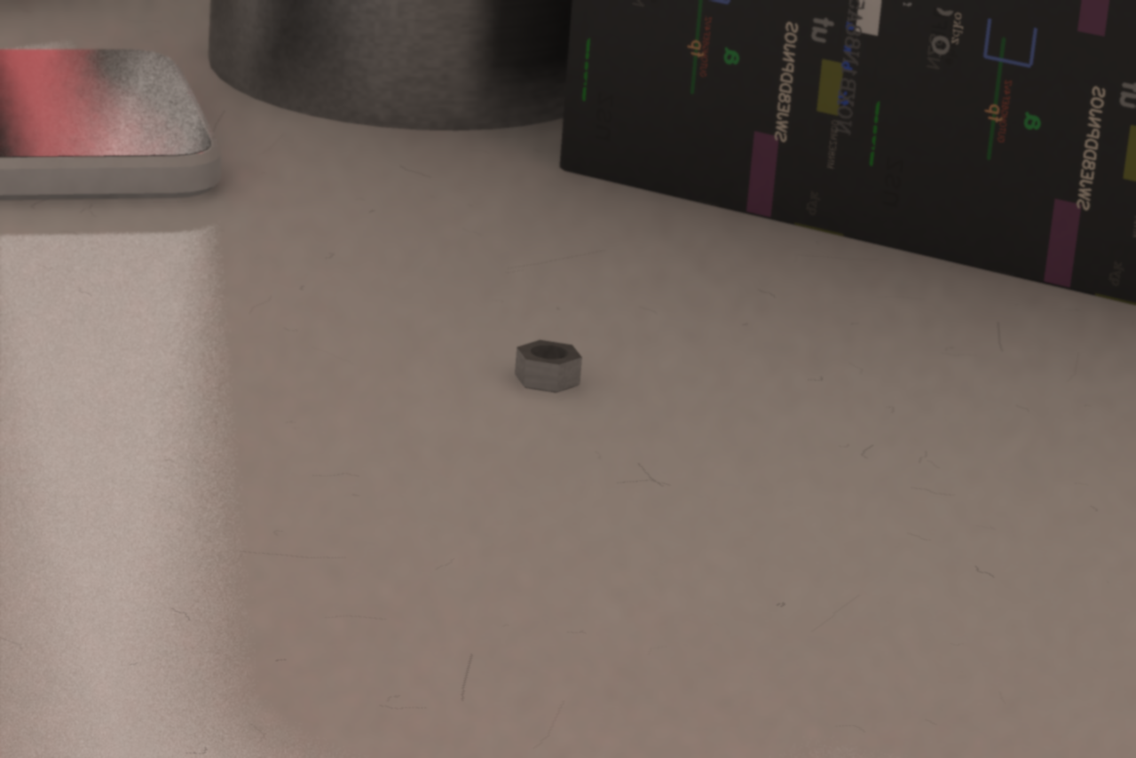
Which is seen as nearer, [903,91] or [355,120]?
[903,91]

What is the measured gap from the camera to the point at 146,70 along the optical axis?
2.266ft

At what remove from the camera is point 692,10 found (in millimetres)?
654

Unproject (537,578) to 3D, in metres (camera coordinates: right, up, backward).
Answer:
(-0.004, -0.029, -0.506)

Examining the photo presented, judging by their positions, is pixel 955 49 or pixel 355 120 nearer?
pixel 955 49

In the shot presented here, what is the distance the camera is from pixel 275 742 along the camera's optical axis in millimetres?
454

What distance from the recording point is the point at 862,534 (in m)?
0.529

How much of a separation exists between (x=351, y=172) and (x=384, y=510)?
156 millimetres

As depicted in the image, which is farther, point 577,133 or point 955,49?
point 577,133

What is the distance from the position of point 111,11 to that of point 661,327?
0.203 m

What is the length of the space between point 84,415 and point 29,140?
0.111 meters

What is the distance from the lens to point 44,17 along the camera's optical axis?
74.8 centimetres

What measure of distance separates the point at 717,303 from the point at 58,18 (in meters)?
0.199

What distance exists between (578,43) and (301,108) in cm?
6.4

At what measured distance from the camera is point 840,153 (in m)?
0.649

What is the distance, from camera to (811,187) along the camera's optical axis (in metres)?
0.654

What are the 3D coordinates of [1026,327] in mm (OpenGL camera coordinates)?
(81, 9, -617)

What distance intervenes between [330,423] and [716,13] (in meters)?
0.140

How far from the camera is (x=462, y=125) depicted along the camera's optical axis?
0.696 m

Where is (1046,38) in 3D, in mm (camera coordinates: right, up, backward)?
(85, 61, -623)

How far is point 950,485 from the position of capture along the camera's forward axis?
1.802 ft
